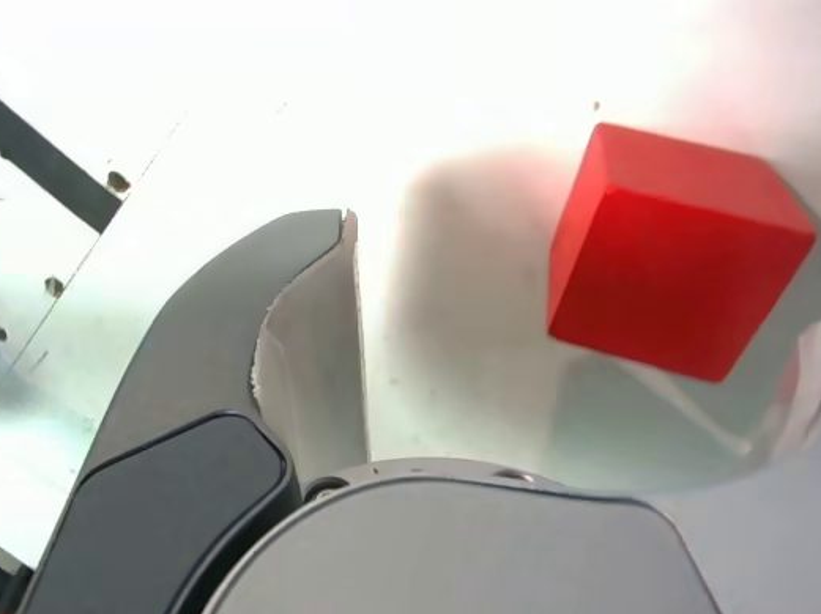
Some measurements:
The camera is 16.1 centimeters above the tabletop.
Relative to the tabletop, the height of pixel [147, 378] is 11.1 centimeters.
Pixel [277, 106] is 0.0 centimeters above the tabletop.
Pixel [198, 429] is 11.7 centimeters above the tabletop.
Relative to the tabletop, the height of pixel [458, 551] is 12.7 centimeters.
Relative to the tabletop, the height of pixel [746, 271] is 4.1 centimeters.
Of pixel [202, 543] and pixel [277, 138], pixel [277, 138] is lower.
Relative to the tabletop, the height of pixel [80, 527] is 13.1 centimeters.
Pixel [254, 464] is 12.0 centimeters above the tabletop.
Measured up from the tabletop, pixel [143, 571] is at 13.4 centimeters.
